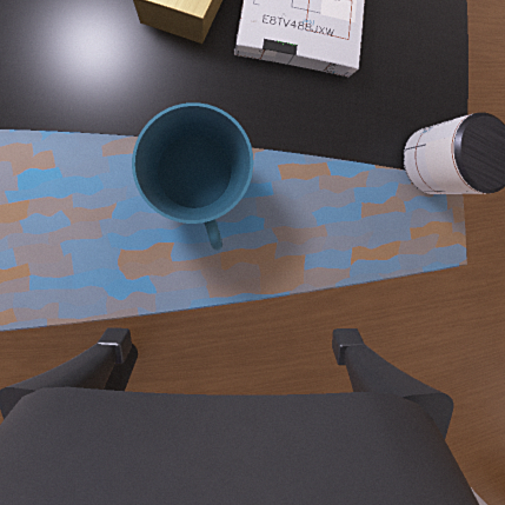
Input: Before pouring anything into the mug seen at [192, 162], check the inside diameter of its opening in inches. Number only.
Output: 3.5
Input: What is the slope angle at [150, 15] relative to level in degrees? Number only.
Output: 90
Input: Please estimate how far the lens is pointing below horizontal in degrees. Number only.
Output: 81
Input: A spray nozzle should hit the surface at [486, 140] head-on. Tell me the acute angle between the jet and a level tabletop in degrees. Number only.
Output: 90
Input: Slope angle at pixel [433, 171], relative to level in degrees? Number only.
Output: 90
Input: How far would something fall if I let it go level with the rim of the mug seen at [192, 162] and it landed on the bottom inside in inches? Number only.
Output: 3.7
